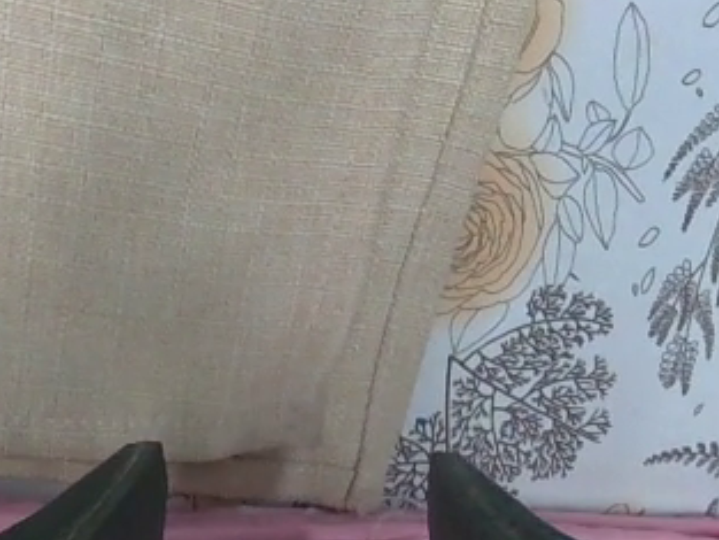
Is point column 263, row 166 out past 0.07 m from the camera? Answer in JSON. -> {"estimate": true}
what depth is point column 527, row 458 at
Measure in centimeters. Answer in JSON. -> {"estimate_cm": 21.3}
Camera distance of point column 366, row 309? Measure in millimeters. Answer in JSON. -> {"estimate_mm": 189}
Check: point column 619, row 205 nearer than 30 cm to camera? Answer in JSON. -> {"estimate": true}
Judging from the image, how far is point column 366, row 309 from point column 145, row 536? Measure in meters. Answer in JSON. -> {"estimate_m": 0.077}
